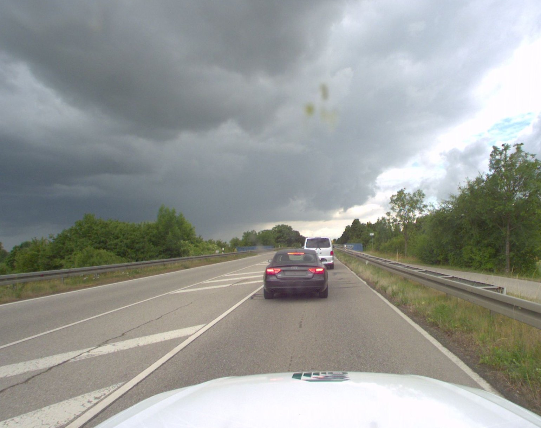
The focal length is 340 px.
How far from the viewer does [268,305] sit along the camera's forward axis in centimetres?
859

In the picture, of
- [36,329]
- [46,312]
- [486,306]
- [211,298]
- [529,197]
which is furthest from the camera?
[529,197]

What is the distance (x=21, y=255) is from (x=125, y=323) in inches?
1832

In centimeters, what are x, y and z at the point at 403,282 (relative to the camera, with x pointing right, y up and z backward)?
(422, -213, -1017)

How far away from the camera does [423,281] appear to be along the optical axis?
7996 millimetres

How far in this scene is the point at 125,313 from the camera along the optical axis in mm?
8237

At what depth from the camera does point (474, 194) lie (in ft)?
50.7

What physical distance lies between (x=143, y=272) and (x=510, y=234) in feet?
61.6

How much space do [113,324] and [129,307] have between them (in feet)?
7.28

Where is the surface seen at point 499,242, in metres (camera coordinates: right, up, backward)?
(11.31, -1.37, -15.44)

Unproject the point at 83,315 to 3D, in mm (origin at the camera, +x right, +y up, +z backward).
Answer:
(-4153, -2305, -8171)

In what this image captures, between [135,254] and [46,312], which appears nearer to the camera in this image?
[46,312]

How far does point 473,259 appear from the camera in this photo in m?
17.5

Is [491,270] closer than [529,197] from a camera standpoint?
No

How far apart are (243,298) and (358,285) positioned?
15.5 ft

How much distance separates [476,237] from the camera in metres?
16.9

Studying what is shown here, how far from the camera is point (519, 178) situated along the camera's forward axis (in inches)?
547

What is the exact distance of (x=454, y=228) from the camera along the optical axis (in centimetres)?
1895

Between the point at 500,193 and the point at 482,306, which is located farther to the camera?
the point at 500,193

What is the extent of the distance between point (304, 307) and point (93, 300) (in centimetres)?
658

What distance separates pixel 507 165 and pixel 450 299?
1033cm

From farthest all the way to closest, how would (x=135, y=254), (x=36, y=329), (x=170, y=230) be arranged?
(x=170, y=230) → (x=135, y=254) → (x=36, y=329)

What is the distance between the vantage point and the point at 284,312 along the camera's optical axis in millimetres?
7667
